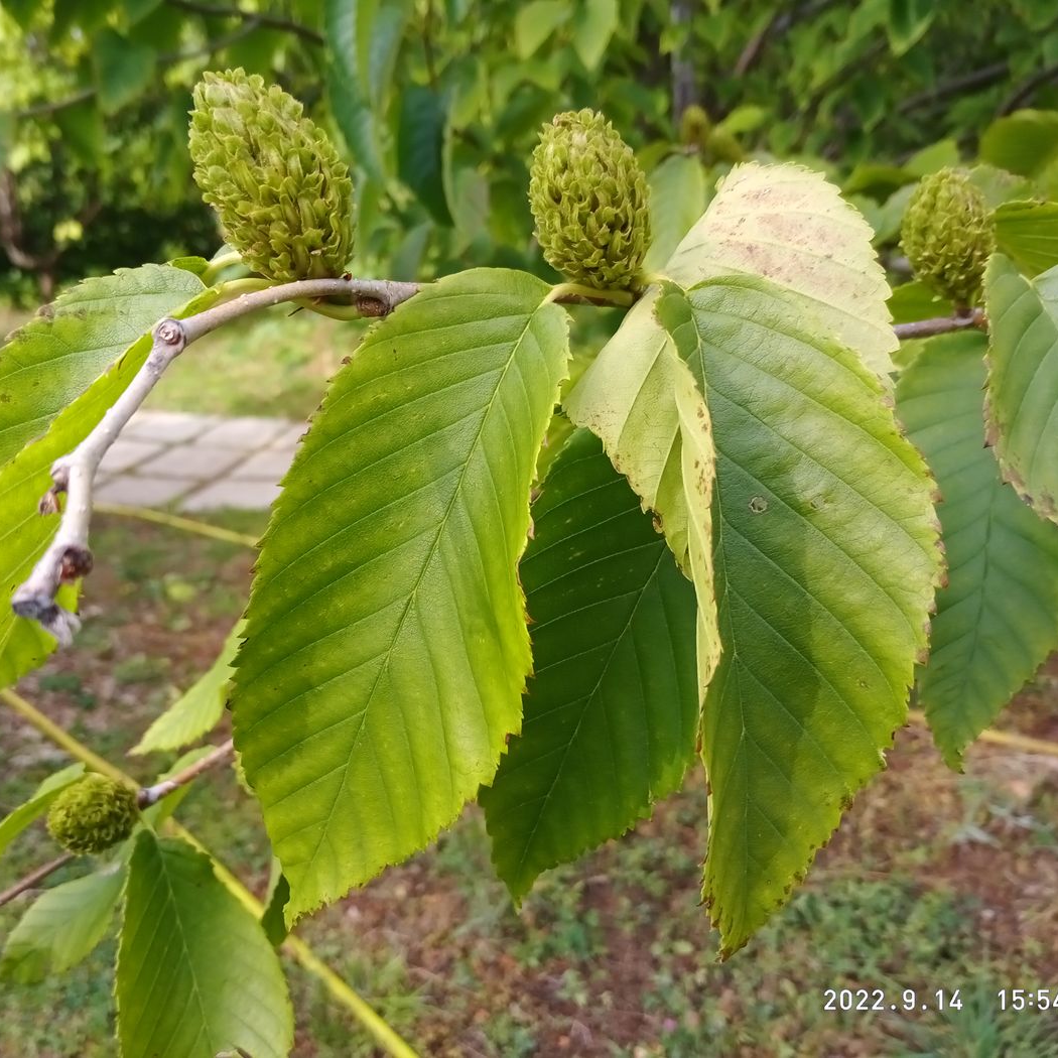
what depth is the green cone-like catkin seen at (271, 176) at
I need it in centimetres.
17.3 centimetres
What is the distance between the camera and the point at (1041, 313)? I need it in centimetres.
20.9 centimetres
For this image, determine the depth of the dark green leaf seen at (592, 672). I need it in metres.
0.201 metres
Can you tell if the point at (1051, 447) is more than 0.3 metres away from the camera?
No
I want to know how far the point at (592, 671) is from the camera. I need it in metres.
0.201 metres
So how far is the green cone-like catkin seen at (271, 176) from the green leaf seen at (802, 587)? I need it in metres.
0.087 metres
